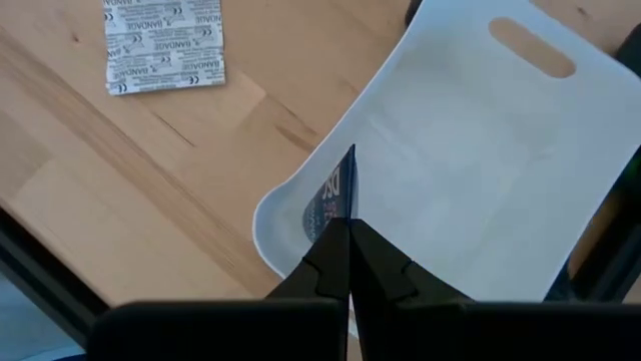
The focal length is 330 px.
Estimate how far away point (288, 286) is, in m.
0.06
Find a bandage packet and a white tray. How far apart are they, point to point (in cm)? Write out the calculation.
Bandage packet: at (164, 43), depth ≈ 25.1 cm
White tray: at (481, 169), depth ≈ 24.5 cm
Offset across the image ≈ 26.2 cm
Depth offset = 25.1 - 24.5 = 0.6 cm
Straight-line distance = sqrt(offset across the image^2 + depth offset^2) = sqrt(26.2^2 + 0.6^2) = 26.2 cm
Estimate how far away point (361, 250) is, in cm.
8.1
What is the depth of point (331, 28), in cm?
25.9
